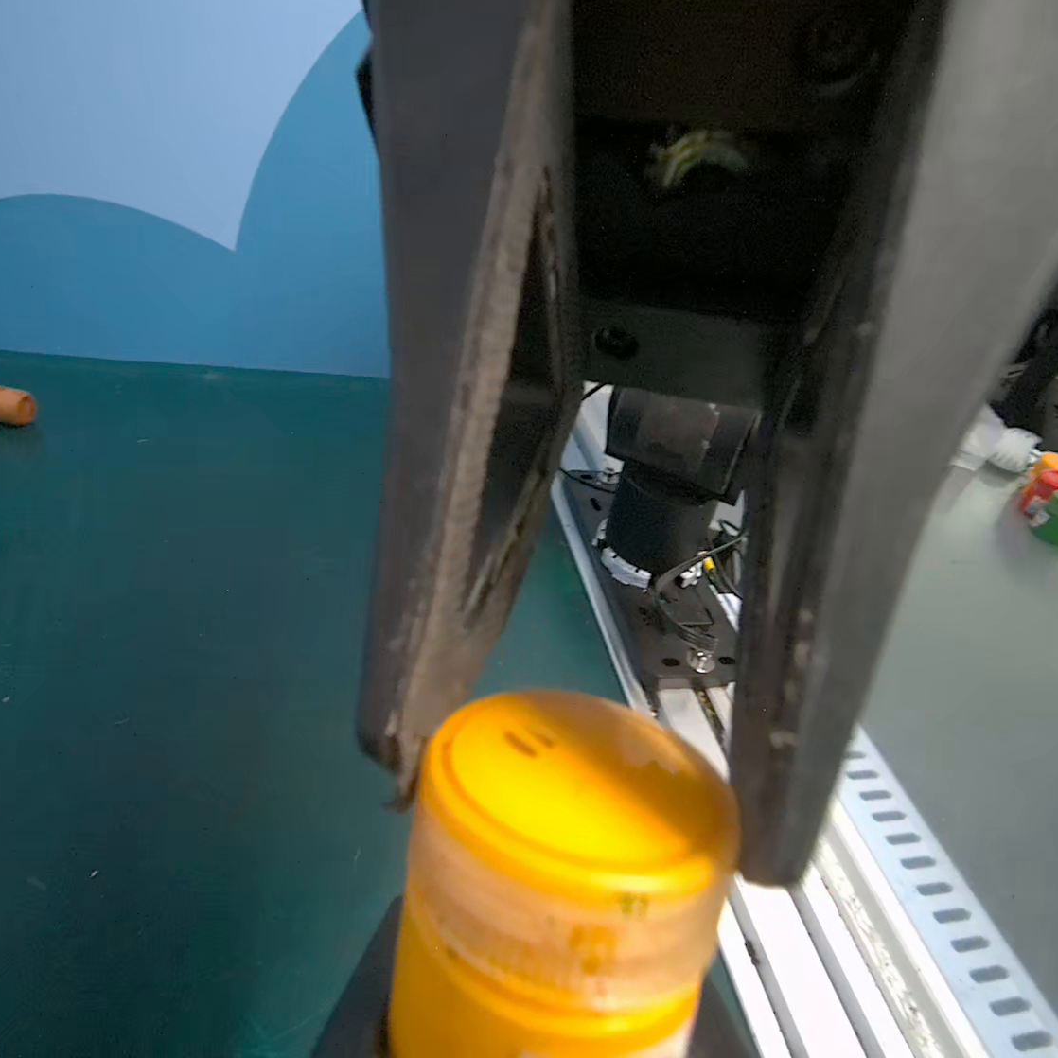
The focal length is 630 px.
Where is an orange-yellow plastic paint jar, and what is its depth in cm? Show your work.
Location: (577, 823)
Edge pixels: (408, 865), (722, 905)
Span in the image = sqrt((722 - 408)^2 + (905 - 865)^2) = 317 px
Real span: about 3.1 cm
Distance = focal length * real span / span in the image = 630 * 3.1 / 317 = 6.2 cm
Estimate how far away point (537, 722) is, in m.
0.072
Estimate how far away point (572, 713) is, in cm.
7.4
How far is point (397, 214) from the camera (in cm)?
6.1
